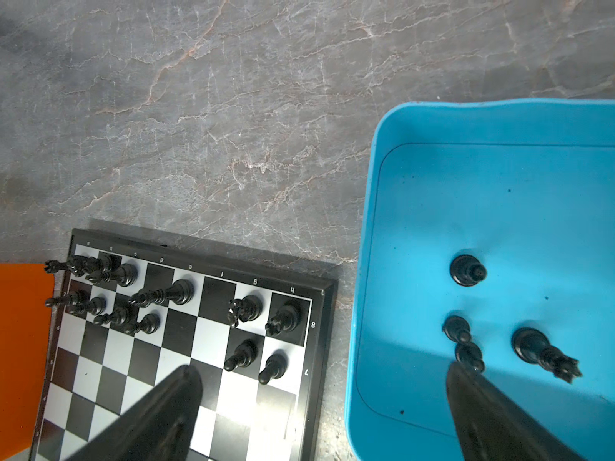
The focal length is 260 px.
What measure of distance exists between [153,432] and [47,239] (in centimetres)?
35.8

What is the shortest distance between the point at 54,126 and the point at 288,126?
31.1 centimetres

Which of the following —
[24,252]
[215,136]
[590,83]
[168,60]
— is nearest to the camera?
[590,83]

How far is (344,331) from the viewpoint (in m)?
0.194

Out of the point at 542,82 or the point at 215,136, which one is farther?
the point at 215,136

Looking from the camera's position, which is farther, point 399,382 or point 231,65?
point 231,65

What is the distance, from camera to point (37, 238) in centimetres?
32.3

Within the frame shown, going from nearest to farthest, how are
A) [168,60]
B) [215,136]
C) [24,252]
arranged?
[215,136], [168,60], [24,252]

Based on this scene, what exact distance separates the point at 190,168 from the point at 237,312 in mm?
150

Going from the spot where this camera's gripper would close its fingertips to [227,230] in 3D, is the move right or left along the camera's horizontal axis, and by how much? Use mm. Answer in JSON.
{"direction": "left", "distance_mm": 76}

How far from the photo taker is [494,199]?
16.7cm

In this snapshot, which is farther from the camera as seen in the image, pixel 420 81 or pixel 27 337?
pixel 27 337

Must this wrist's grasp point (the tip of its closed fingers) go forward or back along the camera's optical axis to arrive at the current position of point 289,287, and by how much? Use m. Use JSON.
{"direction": "forward", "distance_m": 0.101}

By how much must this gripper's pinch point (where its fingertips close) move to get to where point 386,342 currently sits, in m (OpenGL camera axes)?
(0.051, -0.024, -0.086)

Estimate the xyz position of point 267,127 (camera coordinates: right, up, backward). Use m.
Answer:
(-0.035, 0.086, -0.233)

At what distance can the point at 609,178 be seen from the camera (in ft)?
0.481

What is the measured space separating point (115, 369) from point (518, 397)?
0.318m

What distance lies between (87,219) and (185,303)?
171 mm

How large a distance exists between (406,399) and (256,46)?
0.302 meters

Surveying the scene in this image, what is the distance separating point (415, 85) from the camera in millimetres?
194

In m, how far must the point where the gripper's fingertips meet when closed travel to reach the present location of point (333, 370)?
0.113

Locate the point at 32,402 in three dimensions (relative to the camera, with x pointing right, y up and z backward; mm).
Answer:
(-286, -168, -288)

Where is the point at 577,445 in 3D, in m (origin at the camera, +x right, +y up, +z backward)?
(0.159, -0.118, -0.142)

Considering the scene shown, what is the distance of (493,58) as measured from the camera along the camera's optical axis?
0.582ft

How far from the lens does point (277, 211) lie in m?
0.223

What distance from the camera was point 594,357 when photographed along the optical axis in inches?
5.63

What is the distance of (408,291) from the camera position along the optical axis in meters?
0.179
